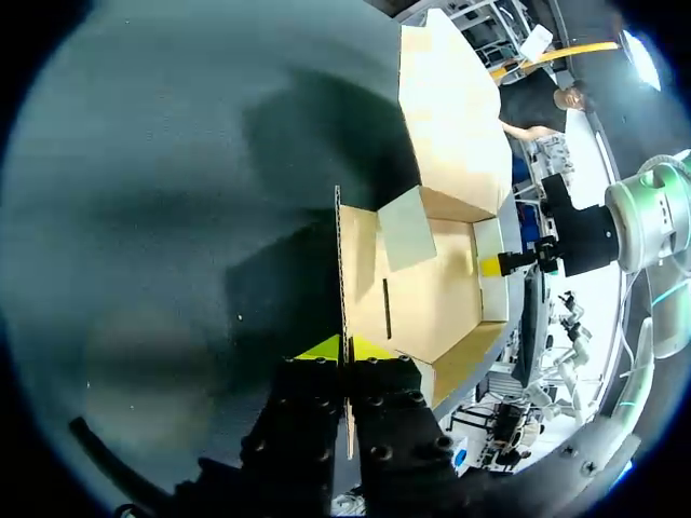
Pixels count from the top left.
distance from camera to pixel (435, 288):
0.193 meters
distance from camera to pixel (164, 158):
0.077 meters
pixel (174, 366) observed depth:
0.072 meters
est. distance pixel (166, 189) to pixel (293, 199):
0.068 meters
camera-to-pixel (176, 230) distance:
0.081 meters
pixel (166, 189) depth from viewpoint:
0.078 meters
